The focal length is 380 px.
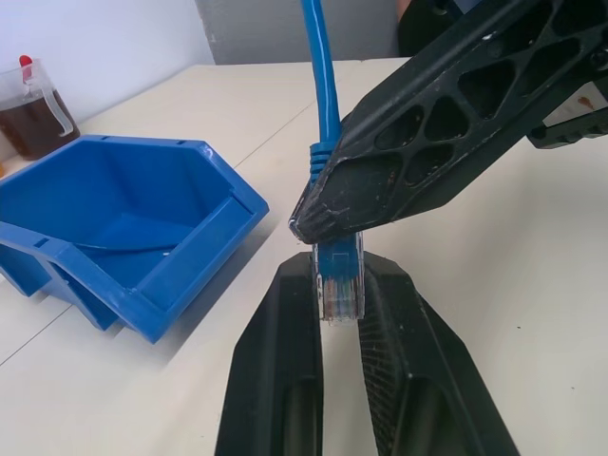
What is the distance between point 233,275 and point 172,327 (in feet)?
0.178

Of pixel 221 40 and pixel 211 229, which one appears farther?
pixel 221 40

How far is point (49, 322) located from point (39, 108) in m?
0.412

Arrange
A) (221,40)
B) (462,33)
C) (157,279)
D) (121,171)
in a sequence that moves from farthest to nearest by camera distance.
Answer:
(221,40) → (121,171) → (157,279) → (462,33)

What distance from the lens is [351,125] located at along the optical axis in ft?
0.224

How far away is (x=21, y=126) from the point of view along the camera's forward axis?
1.763ft

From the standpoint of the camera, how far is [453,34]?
0.068 metres

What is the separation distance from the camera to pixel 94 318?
217 millimetres

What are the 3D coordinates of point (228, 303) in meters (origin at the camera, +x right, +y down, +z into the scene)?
(-0.052, 0.050, 0.250)

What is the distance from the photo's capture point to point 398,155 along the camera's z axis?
0.070 m

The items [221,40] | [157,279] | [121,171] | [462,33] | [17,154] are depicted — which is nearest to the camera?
[462,33]

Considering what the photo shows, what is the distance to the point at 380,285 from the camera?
78mm

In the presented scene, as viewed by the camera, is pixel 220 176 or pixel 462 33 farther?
pixel 220 176

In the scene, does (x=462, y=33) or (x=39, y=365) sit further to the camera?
(x=39, y=365)

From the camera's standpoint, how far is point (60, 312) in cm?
27.2

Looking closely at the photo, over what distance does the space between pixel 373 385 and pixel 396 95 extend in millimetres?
54

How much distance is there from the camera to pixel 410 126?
70mm

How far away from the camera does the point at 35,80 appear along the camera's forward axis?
21.02 inches

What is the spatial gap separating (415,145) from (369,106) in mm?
11

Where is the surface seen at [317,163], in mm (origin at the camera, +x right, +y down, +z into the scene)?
(2, -13, 78)

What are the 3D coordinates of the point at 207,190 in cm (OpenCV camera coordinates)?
(-7.0, -2.7, 26.4)

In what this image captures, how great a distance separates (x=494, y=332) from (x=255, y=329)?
167 millimetres
